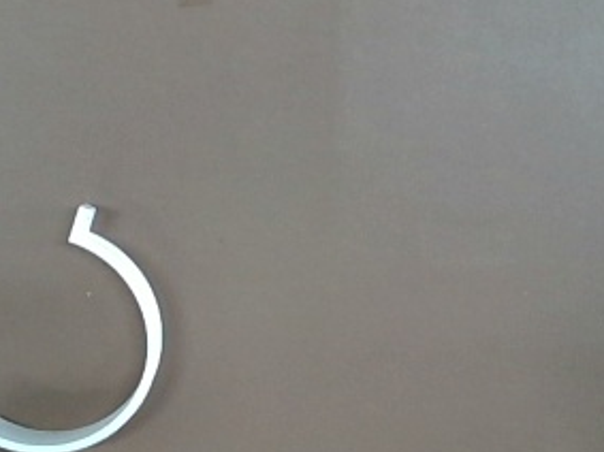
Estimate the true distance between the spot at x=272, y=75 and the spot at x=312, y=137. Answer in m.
Approximately 0.050 m.
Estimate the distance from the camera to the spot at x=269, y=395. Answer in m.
Approximately 0.587 m.
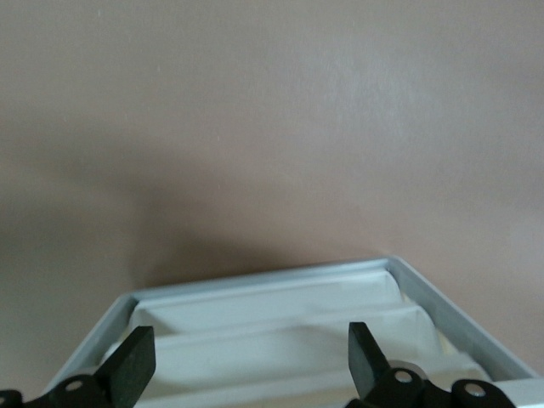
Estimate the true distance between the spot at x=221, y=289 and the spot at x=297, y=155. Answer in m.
Approximately 0.148 m.
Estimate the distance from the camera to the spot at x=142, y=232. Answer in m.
Approximately 0.326 m.
